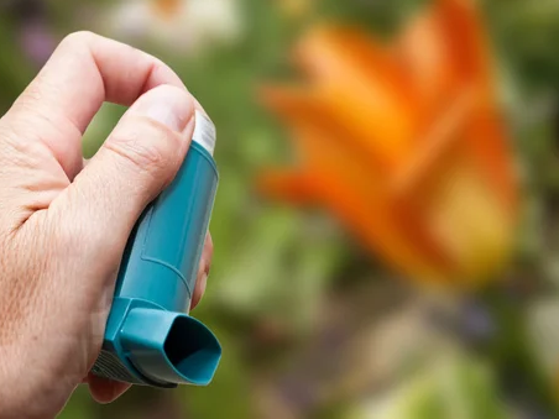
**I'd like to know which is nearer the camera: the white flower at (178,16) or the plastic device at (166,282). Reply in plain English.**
Of the plastic device at (166,282) and the white flower at (178,16), the one nearer the lens is the plastic device.

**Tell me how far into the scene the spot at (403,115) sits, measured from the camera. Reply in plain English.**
The distance from the camera to the spot at (403,115) is 56.6 cm.

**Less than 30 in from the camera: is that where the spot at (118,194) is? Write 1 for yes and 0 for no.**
1

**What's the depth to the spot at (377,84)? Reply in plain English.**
The estimated depth of the spot at (377,84) from the camera is 57.4 cm.

